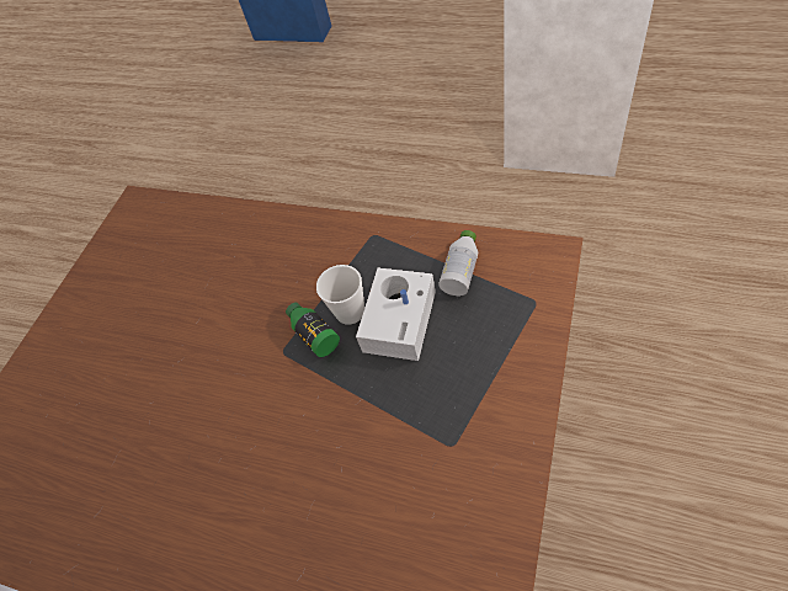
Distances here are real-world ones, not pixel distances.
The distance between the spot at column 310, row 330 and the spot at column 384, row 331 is 0.136m.
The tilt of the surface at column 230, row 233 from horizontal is 0°.
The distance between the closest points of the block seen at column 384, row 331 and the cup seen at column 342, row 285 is 0.011m.
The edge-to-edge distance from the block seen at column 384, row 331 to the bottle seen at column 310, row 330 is 0.043m.
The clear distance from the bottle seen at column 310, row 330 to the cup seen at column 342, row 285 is 0.021m.
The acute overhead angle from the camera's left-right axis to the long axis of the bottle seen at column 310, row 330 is 49°.
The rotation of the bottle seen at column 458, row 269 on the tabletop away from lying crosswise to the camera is 73°.
